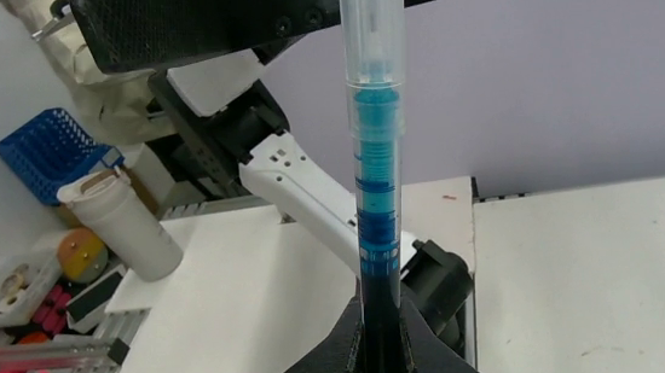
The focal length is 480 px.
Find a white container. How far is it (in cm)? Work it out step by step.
Location: (103, 200)
Opposite edges: (81, 177), (176, 267)
Size in pixels = √((176 − 81)² + (267 − 177)²) = 131 px
Actual size ≈ 19.3 cm
Distance = focal length × actual size / size in pixels = 480 × 19.3 / 131 = 70.7 cm
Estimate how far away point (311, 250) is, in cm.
73.2
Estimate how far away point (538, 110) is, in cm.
64.9
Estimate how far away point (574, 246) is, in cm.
61.0
